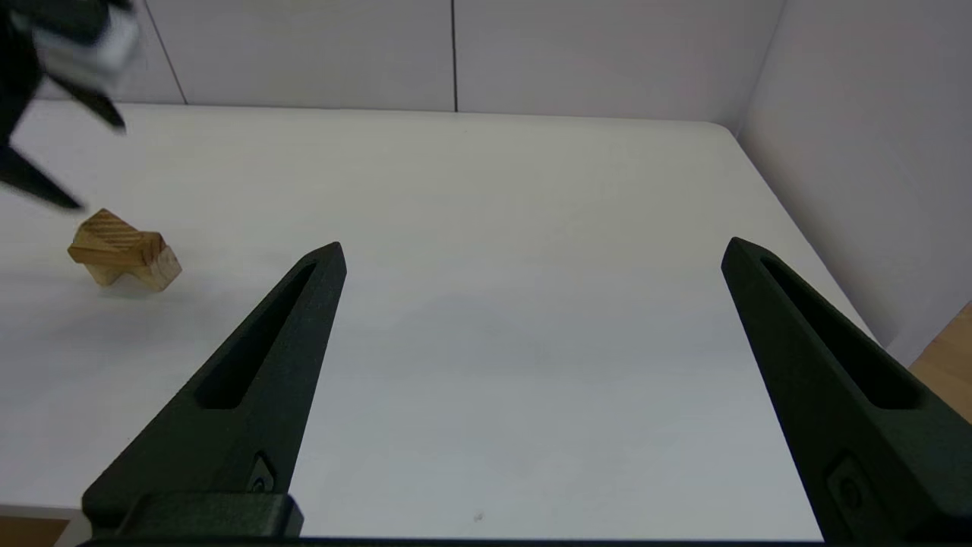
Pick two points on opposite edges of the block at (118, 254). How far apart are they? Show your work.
Physical size ≈ 8.3 cm
Edges: (75, 235), (174, 279)
Size in the image = √((174 - 75)² + (279 - 235)²) = 108 px
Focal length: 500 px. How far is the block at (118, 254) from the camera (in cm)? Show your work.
Distance = focal length · physical size / size in the image = 500 · 8.3 / 108 = 38.4 cm
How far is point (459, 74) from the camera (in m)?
0.624
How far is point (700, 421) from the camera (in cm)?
31.9
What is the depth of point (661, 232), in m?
0.479
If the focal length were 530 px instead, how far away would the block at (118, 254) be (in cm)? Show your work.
Distance = focal length · physical size / size in the image = 530 · 8.3 / 108 = 40.7 cm
